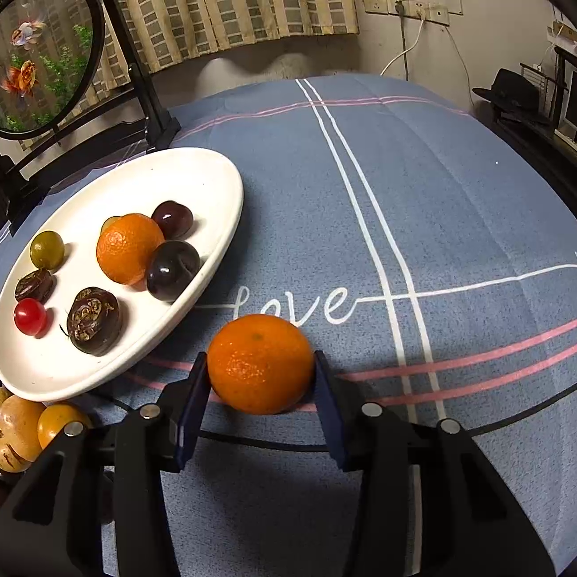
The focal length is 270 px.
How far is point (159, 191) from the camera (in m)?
0.238
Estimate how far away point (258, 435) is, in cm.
10.7
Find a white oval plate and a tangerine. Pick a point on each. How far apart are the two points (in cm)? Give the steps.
White oval plate: pixel (40, 369), depth ≈ 14.2 cm
Tangerine: pixel (259, 359), depth ≈ 9.9 cm
Difference across the image ≈ 16.3 cm
Depth difference = 14.2 - 9.9 = 4.3 cm
Straight-line distance = sqrt(difference across the image^2 + depth difference^2) = sqrt(16.3^2 + 4.3^2) = 16.9 cm
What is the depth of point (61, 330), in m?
0.165
